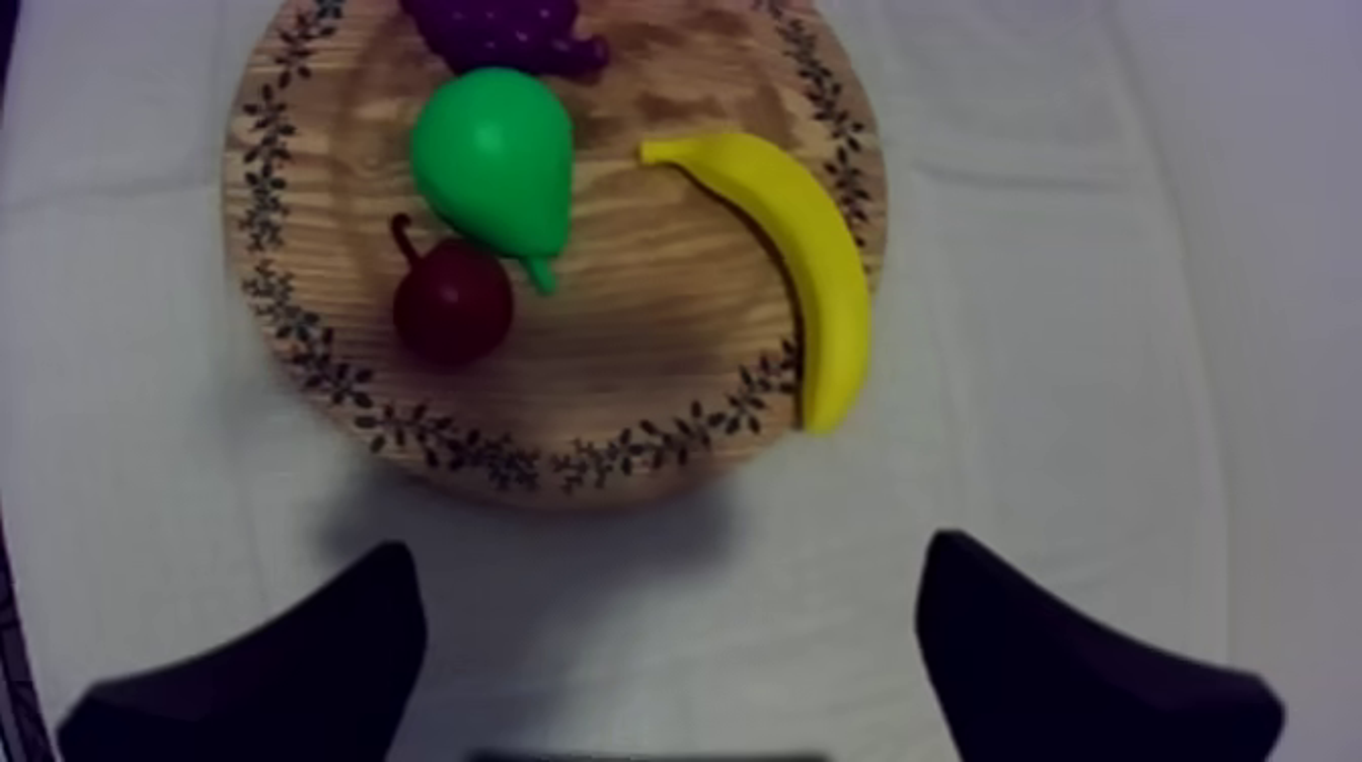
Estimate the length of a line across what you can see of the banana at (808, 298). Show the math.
Actual span ≈ 12.5 cm
Edge pixels: (710, 137), (862, 386)
Span in the image = √((862 - 710)² + (386 - 137)²) = 292 px
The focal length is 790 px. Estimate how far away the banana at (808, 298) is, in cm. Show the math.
Distance from the camera = focal length · actual span / span in the image = 790 · 12.5 / 292 = 33.8 cm
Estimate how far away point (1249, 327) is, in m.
0.431
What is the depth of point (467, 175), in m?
0.271
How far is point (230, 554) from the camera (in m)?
0.273
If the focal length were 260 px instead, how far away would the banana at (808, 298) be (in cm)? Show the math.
Distance from the camera = focal length · actual span / span in the image = 260 · 12.5 / 292 = 11.1 cm
